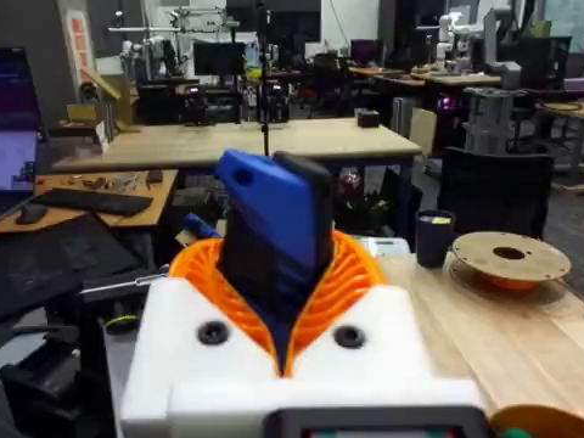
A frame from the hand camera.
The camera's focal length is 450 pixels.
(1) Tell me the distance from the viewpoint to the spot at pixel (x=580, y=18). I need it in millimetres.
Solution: Somewhere near 4586 mm.
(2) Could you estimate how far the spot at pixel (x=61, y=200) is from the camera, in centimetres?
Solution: That's 119.9 cm.
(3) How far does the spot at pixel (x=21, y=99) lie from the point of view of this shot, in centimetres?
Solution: Maybe 127.4 cm.
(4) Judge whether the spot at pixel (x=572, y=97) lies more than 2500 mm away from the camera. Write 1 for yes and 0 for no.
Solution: 1
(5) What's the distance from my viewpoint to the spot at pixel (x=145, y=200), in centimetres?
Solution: Roughly 120.1 cm.
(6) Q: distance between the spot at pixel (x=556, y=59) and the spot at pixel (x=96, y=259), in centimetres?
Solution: Roughly 405.2 cm in a straight line.
